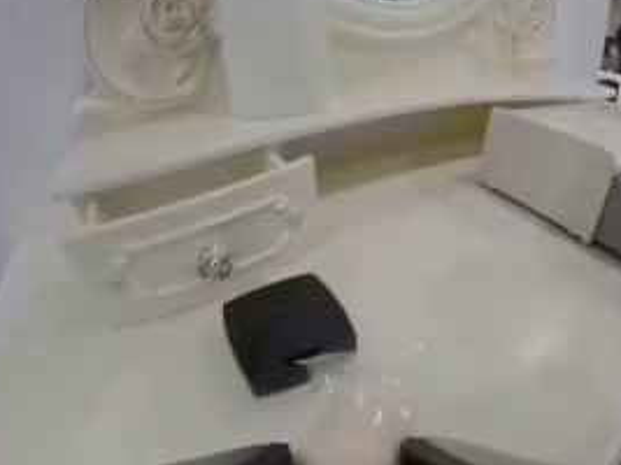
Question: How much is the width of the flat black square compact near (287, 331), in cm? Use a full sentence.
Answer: Width-wise, the flat black square compact near (287, 331) comes in at 6.4 cm.

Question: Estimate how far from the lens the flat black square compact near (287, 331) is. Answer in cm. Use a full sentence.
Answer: The distance between the lens and the flat black square compact near (287, 331) is 18.9 cm.

